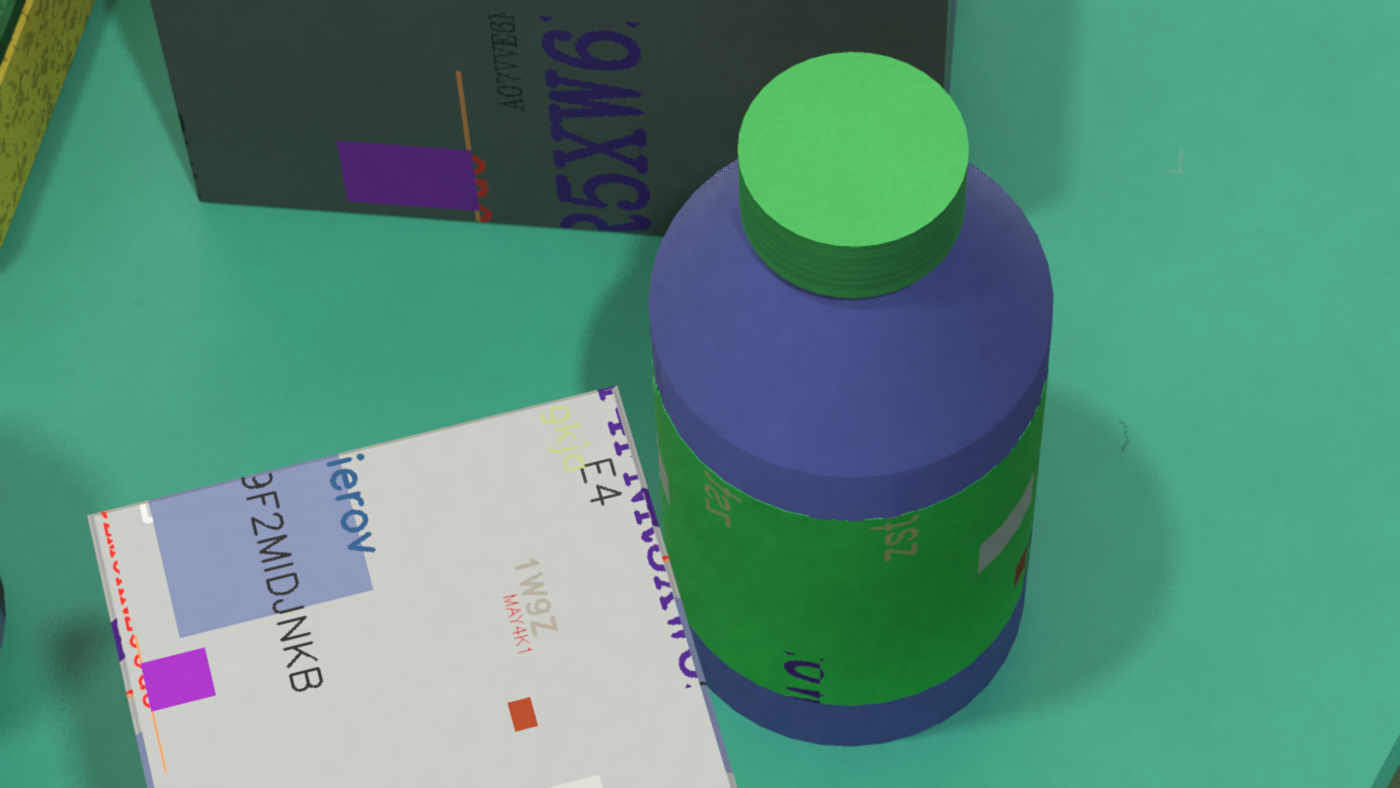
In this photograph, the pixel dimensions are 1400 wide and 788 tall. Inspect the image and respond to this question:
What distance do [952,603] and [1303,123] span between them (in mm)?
132

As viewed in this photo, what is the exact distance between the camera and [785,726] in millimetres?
625

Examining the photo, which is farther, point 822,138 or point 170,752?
point 822,138

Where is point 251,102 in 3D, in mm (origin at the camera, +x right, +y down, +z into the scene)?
(-71, -46, 650)

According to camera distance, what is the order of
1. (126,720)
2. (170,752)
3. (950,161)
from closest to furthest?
1. (170,752)
2. (950,161)
3. (126,720)

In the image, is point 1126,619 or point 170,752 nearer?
point 170,752

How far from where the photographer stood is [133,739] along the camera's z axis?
24.85 inches

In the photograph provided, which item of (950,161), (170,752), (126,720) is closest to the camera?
(170,752)

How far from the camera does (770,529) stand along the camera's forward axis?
0.57 metres

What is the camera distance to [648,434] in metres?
0.66

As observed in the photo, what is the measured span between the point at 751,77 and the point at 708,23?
1.5 cm

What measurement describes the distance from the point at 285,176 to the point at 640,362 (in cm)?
6.6

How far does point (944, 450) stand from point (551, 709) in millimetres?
118

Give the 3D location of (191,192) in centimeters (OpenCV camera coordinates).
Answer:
(-8.4, -3.3, 68.0)

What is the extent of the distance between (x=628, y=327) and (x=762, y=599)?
0.287 feet

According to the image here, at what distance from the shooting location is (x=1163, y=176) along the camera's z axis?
0.68 m

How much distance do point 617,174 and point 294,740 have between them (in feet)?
0.74

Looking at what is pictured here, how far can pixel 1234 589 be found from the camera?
0.64m

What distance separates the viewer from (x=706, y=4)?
2.012ft

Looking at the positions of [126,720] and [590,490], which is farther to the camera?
[126,720]

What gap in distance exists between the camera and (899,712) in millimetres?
619

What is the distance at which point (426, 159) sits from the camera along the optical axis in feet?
2.16

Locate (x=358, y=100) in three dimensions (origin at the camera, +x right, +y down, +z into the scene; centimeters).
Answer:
(-5.4, -4.6, 64.6)
